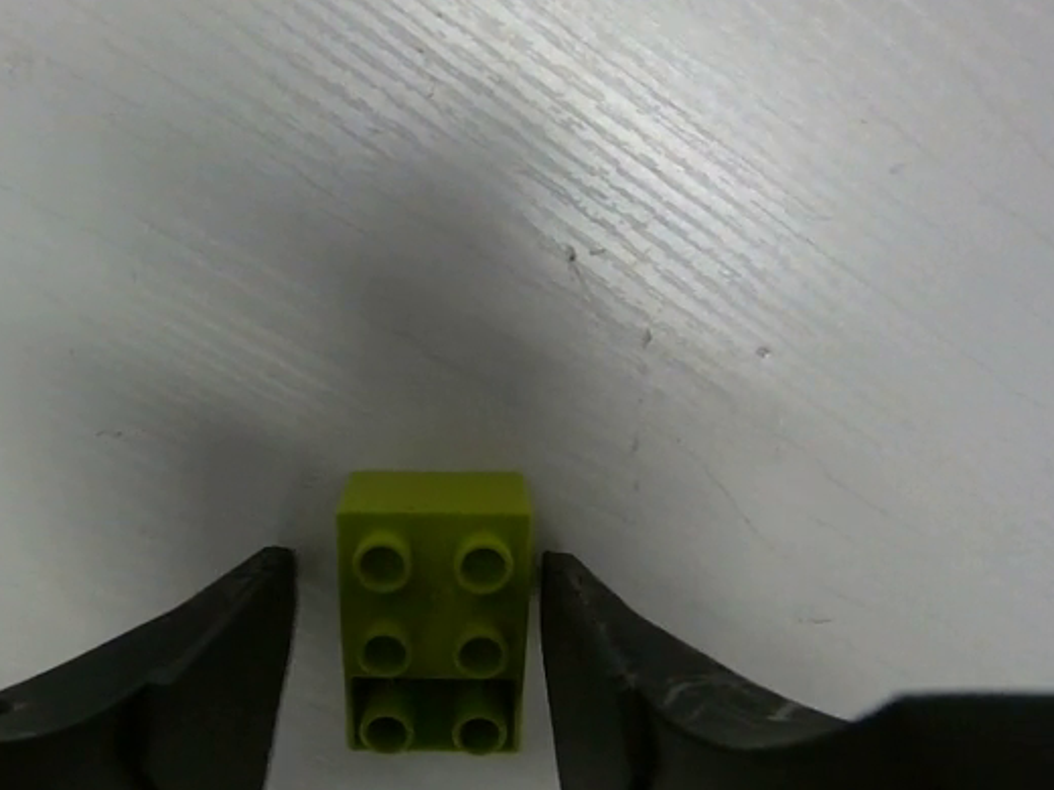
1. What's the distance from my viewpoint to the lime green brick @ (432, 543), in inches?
5.1 inches.
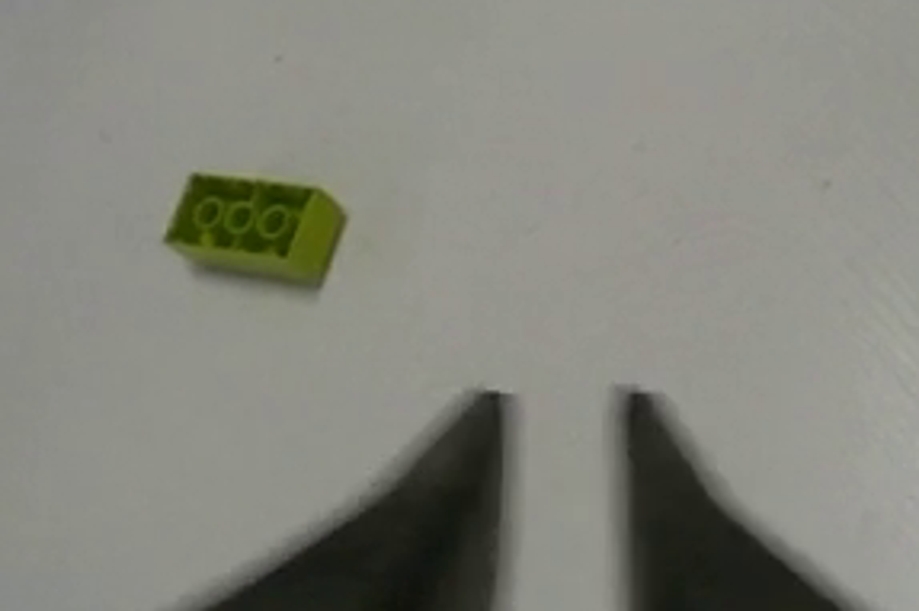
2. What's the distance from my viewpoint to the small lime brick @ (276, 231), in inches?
18.8 inches.
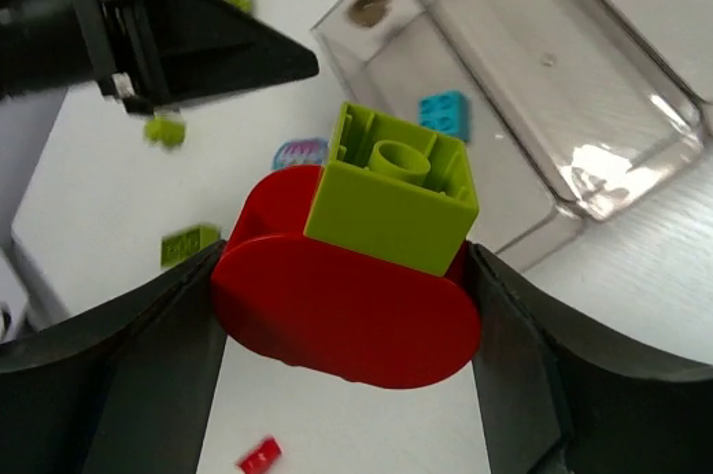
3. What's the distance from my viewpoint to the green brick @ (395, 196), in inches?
4.1 inches.
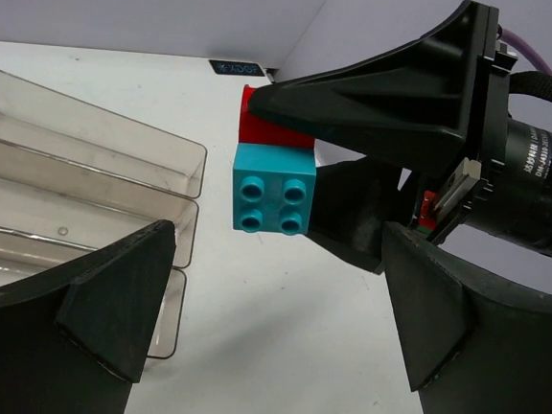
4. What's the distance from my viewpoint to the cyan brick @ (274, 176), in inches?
5.6 inches.
